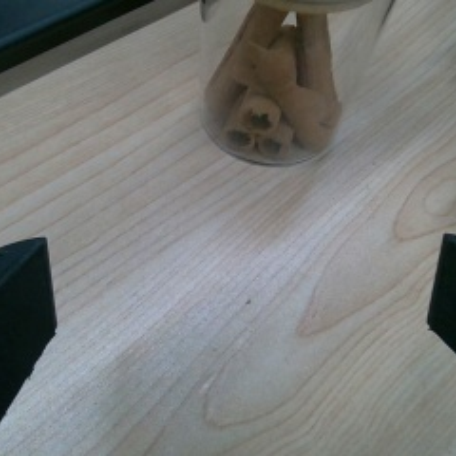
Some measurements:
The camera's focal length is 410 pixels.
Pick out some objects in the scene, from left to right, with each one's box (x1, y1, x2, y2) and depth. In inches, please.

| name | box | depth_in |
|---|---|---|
| clear glass jar | [201, 0, 393, 165] | 5.1 |
| brown cinnamon stick | [222, 95, 256, 152] | 6.2 |
| brown cinnamon stick | [232, 87, 281, 135] | 5.7 |
| brown cinnamon stick | [256, 122, 294, 158] | 6.1 |
| brown cinnamon stick | [296, 13, 340, 127] | 4.8 |

